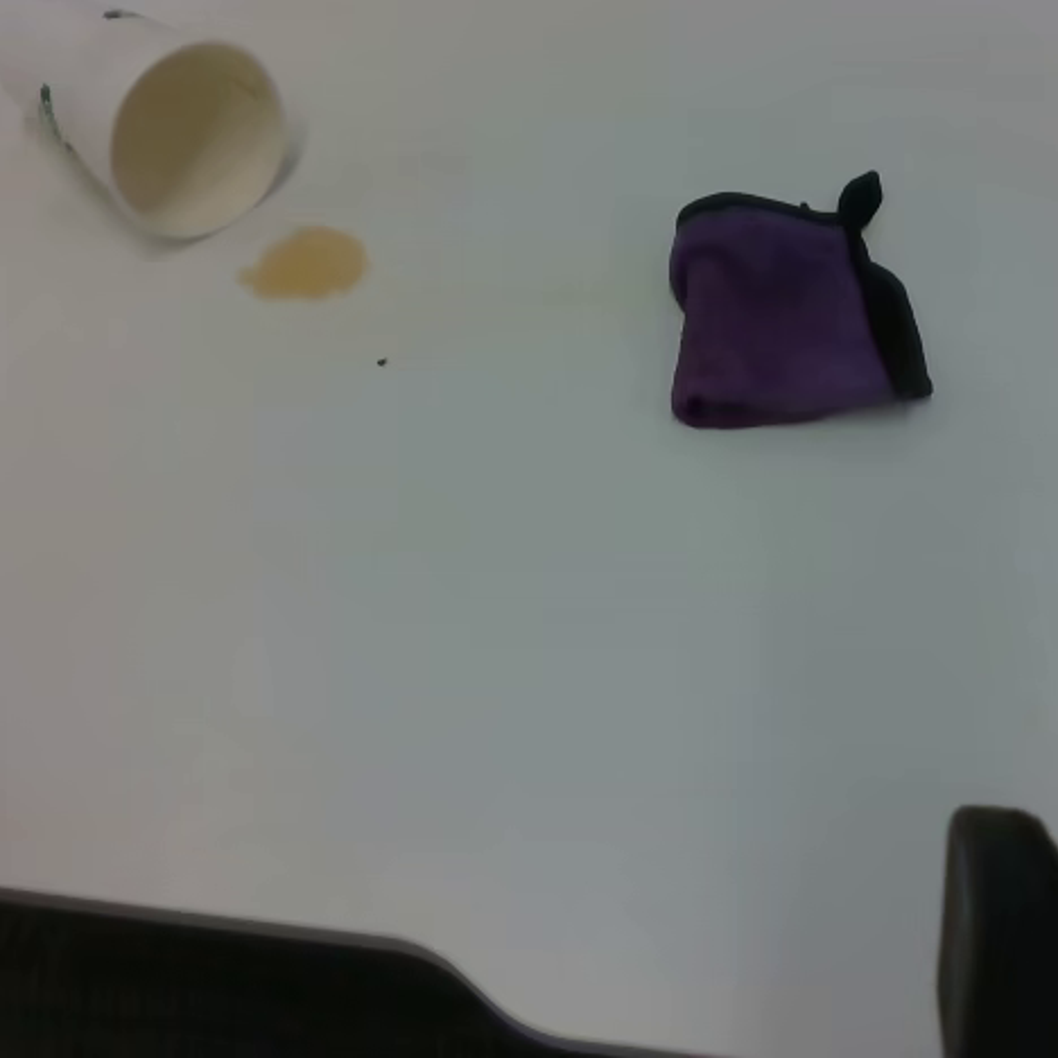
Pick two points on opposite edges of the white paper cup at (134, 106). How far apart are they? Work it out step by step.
Real span ~ 7.7 cm
Edges: (79, 160), (203, 40)
Apparent span = sqrt((203 - 79)**2 + (160 - 40)**2) = 173 px
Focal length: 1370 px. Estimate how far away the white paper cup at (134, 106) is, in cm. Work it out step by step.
Distance from the camera = focal length * real span / apparent span = 1370 * 7.7 / 173 = 61.0 cm
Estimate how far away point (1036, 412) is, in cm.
59.4
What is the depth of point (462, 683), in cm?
52.1
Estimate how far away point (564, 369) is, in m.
0.601
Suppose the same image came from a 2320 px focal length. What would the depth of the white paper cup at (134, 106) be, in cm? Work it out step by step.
Distance from the camera = focal length * real span / apparent span = 2320 * 7.7 / 173 = 103.3 cm
